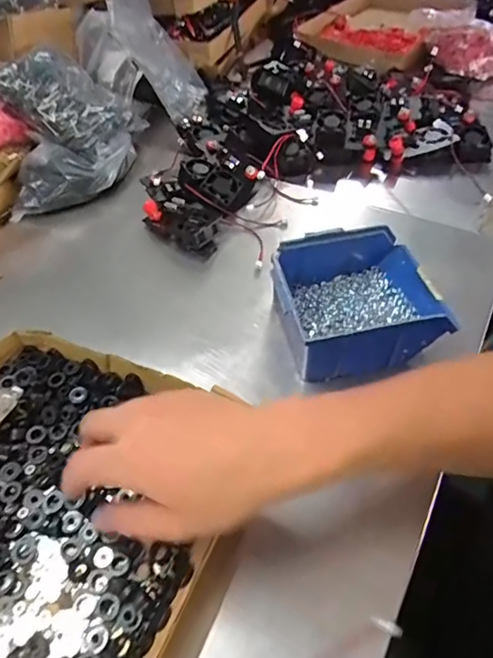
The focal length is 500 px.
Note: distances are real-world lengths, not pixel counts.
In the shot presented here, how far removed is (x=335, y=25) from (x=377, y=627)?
109.0cm

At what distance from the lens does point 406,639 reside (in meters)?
0.479

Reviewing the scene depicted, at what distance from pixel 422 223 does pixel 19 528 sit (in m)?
0.508

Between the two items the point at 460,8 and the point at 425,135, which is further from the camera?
the point at 460,8

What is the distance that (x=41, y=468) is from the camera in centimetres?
38.6

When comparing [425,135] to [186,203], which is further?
[425,135]

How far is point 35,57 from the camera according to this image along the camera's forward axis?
0.603 m

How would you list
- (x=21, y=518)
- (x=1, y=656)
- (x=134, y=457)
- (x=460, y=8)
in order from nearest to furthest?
(x=134, y=457) < (x=1, y=656) < (x=21, y=518) < (x=460, y=8)

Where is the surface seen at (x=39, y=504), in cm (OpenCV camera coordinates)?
(-15.2, 12.8, 36.1)

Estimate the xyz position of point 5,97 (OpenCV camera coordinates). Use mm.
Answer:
(-298, -286, 591)

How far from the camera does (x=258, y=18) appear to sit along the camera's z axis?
98.2cm

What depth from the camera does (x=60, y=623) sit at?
31.9 centimetres

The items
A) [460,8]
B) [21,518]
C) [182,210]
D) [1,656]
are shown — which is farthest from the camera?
[460,8]

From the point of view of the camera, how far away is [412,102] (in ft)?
2.263

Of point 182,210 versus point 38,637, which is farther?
point 182,210

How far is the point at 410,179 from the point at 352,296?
10.36 inches

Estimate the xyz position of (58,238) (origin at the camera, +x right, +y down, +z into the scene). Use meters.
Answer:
(-0.249, -0.120, 0.644)

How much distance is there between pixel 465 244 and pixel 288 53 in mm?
585

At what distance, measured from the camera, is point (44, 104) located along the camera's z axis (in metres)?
0.594

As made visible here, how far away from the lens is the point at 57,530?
0.349 metres

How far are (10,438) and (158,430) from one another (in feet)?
0.610

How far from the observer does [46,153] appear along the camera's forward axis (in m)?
0.601

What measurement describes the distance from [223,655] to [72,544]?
12.4 cm
